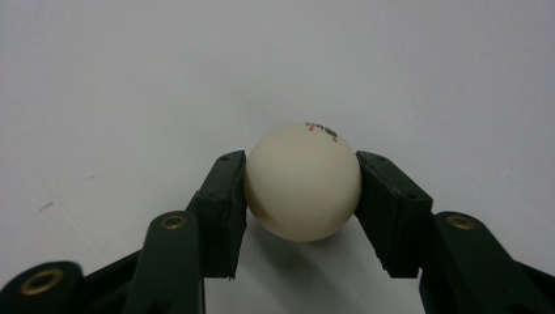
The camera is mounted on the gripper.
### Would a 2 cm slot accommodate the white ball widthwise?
no

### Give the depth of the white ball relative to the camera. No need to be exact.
7 cm

